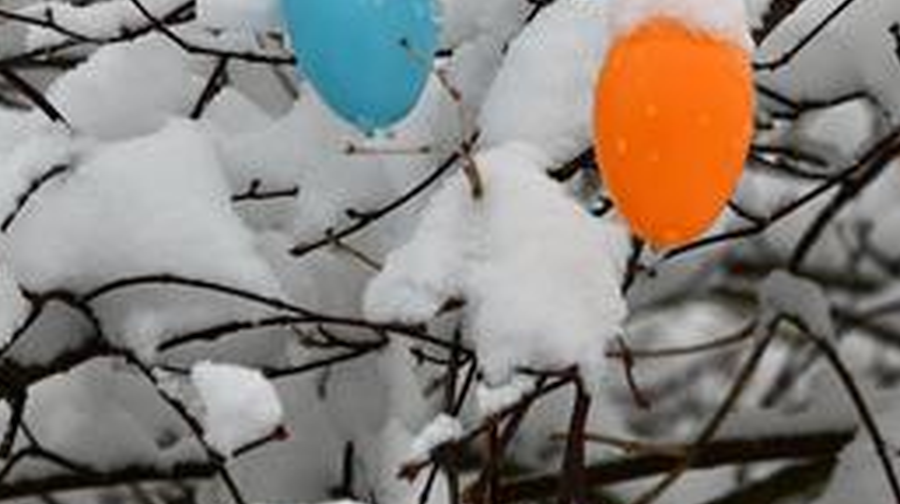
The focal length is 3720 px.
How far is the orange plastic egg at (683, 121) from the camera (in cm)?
103.7
